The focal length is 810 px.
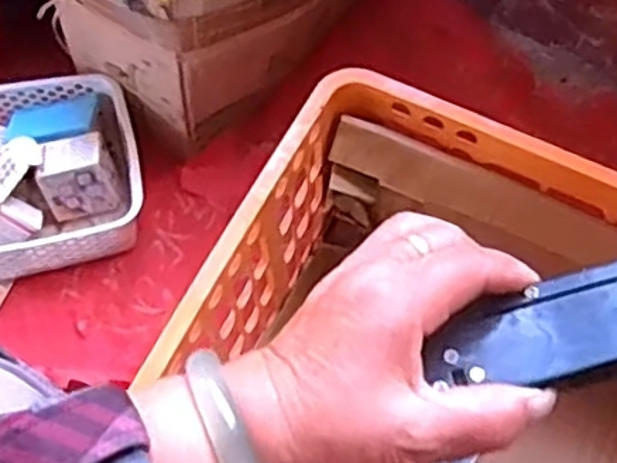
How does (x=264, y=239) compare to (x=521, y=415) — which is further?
(x=264, y=239)

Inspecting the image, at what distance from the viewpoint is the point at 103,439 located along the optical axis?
0.947 ft

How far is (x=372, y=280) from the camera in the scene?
30.4 cm

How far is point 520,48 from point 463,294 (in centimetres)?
78.5

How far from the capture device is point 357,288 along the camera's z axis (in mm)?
305

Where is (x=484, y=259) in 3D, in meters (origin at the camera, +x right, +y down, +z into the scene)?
(0.069, 0.010, 0.316)

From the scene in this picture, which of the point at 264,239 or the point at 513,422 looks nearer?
the point at 513,422

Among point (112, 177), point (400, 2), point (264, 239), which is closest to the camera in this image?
point (264, 239)

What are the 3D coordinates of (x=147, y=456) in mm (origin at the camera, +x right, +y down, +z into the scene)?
(-55, 77, 291)

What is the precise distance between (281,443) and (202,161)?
666mm

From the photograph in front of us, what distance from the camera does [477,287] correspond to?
1.024 ft

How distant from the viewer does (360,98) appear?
2.160 ft

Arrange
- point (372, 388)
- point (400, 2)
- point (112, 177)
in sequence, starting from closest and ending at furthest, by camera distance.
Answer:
point (372, 388) < point (112, 177) < point (400, 2)

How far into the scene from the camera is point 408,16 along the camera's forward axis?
1.029m

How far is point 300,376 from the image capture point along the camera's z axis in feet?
0.984

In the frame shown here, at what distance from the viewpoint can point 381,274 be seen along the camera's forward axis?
12.00 inches

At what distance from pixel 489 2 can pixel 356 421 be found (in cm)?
82.7

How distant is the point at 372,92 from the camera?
65.5 centimetres

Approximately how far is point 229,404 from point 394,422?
2.44 inches

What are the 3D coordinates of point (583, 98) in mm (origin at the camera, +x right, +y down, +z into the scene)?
(346, -168, 998)

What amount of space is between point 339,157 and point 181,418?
0.424 meters

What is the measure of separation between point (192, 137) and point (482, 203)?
1.149 feet
